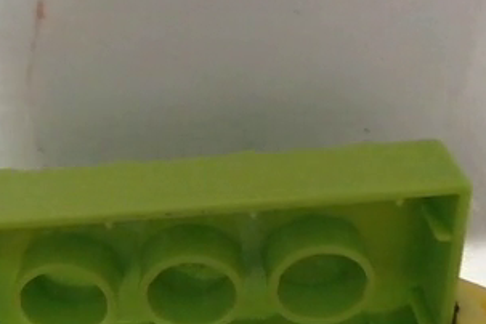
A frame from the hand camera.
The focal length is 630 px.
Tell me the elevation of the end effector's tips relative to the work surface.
0.016 m
